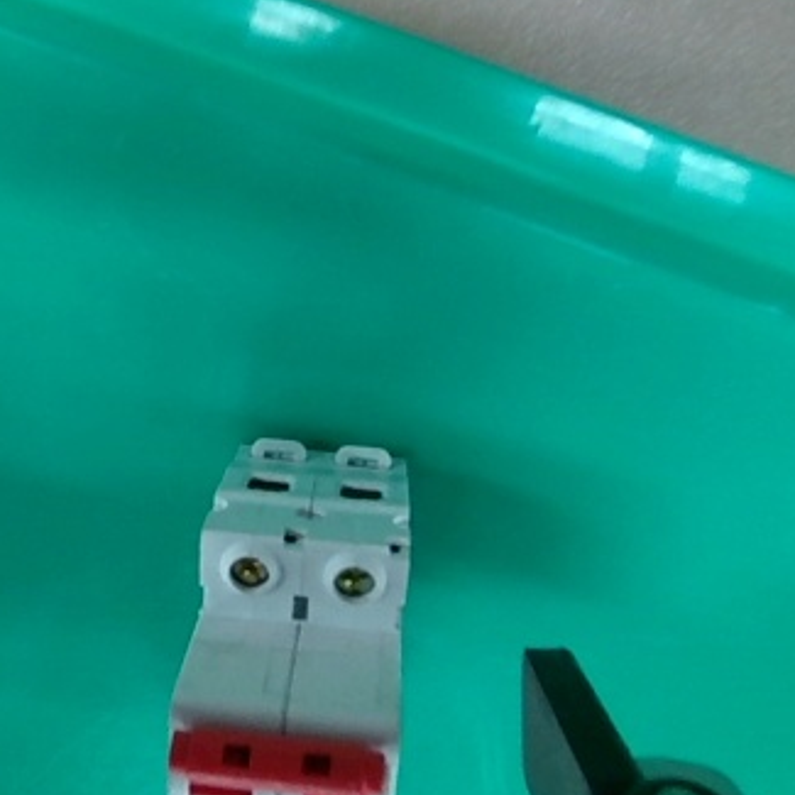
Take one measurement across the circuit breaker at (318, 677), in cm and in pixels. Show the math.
Real size ≈ 3.4 cm
Opposite edges: (180, 670), (400, 682)
Size in the image = sqrt((400 - 180)^2 + (682 - 670)^2) = 220 px
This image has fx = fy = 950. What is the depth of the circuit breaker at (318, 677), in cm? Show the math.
Distance = focal length * real size / size in the image = 950 * 3.4 / 220 = 14.7 cm
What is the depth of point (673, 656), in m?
0.203
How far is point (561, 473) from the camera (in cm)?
19.4
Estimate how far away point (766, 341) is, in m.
0.182
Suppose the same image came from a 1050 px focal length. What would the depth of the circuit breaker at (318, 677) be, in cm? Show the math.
Distance = focal length * real size / size in the image = 1050 * 3.4 / 220 = 16.2 cm
